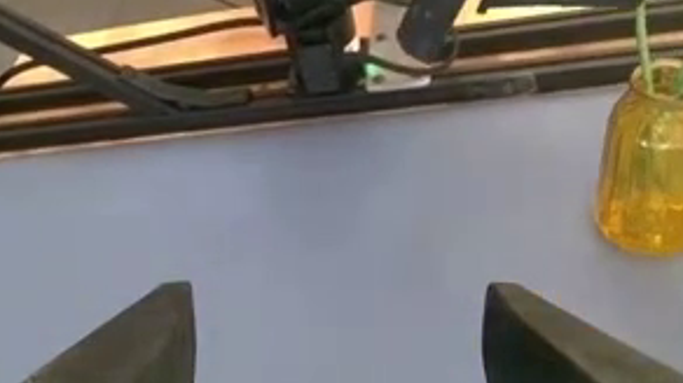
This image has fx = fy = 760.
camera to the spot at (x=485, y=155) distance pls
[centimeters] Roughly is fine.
About 55 cm.
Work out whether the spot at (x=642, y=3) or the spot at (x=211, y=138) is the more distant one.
The spot at (x=211, y=138) lies farther out.
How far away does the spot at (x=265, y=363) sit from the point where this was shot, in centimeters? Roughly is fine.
47 cm, roughly.
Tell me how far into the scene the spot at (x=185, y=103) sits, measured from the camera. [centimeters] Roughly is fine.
It's roughly 63 cm from the lens.
